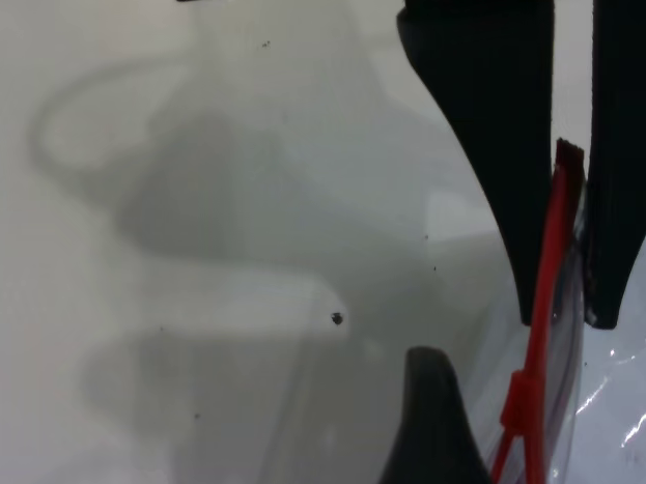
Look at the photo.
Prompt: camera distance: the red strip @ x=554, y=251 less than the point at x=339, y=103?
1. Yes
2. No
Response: 1

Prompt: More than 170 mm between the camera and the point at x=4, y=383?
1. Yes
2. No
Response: 1

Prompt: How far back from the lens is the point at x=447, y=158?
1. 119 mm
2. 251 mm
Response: 2

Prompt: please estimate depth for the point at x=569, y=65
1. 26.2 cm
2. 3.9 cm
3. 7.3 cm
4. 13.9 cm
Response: 1

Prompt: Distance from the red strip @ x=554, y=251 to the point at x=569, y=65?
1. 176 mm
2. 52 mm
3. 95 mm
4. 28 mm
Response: 1

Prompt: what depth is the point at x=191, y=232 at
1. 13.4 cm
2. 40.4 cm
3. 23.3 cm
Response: 3

